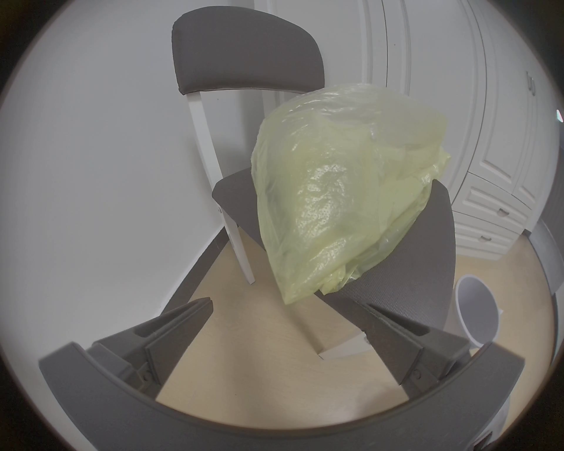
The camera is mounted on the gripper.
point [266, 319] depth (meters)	0.468
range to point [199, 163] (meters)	0.503
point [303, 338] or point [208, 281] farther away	point [208, 281]
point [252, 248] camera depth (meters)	0.720
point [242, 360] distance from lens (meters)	0.368
